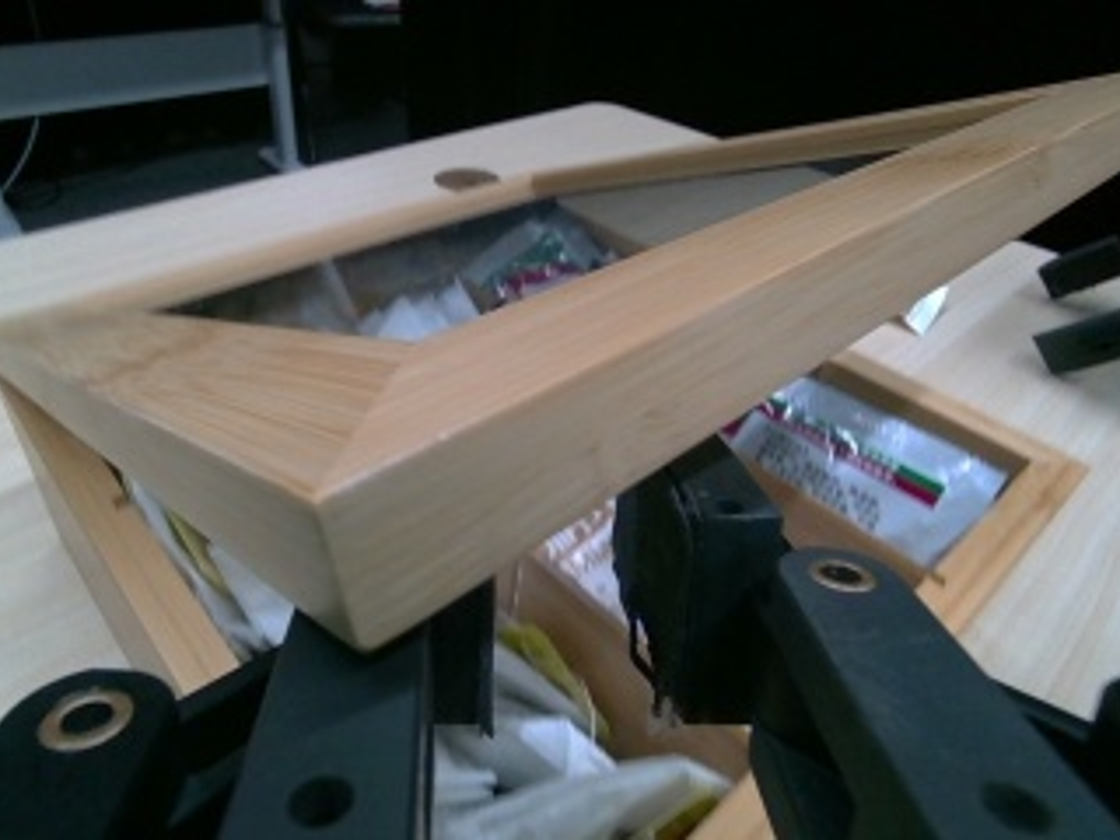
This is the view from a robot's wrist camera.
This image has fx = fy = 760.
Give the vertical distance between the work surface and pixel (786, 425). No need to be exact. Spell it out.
Seven centimetres

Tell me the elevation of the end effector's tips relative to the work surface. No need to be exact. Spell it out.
Thirteen centimetres

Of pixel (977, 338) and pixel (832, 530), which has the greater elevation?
Pixel (832, 530)

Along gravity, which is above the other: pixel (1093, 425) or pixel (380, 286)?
Pixel (380, 286)

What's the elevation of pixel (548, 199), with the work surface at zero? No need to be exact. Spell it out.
Eight centimetres

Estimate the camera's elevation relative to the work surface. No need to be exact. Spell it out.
Twenty-one centimetres

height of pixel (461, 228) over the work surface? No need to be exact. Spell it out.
Eight centimetres

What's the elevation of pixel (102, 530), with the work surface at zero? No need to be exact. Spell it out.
Seven centimetres

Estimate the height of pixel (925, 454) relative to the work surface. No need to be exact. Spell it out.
Eight centimetres

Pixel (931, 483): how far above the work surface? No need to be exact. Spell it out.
Seven centimetres

